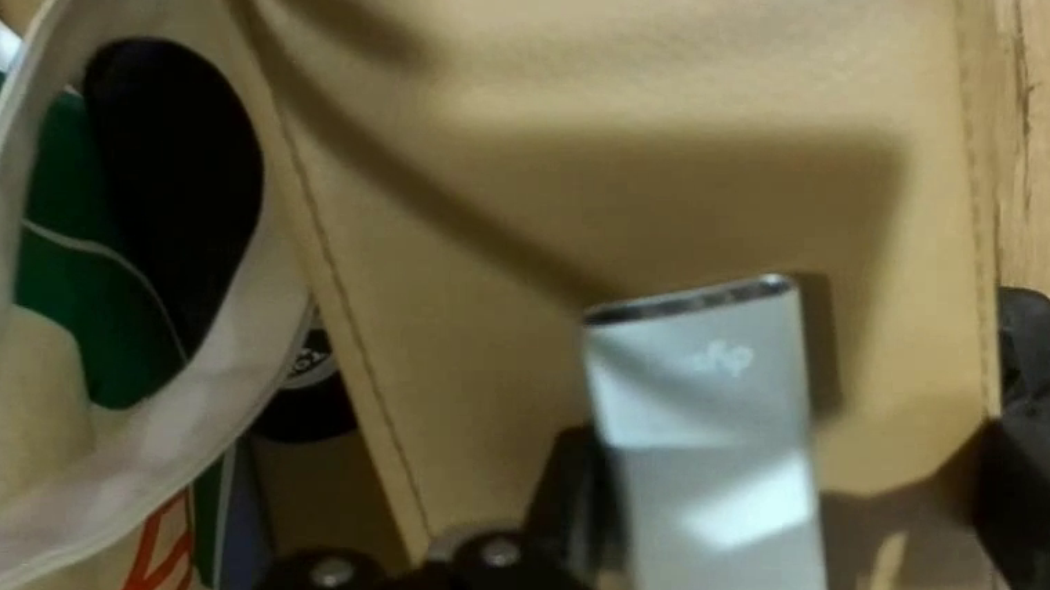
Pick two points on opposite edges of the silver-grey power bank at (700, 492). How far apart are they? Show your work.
Physical size: about 3.0 cm
Opposite edges: (618, 500), (814, 482)
Size in the image = sqrt((814 - 618)^2 + (500 - 482)^2) = 197 px
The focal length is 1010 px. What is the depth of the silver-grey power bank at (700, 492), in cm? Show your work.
Distance from the camera = focal length * physical size / size in the image = 1010 * 3.0 / 197 = 15.4 cm
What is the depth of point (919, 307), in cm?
14.9
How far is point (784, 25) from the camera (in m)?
0.132
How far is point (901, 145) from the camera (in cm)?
14.0
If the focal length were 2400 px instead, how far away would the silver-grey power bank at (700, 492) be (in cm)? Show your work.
Distance from the camera = focal length * physical size / size in the image = 2400 * 3.0 / 197 = 36.5 cm
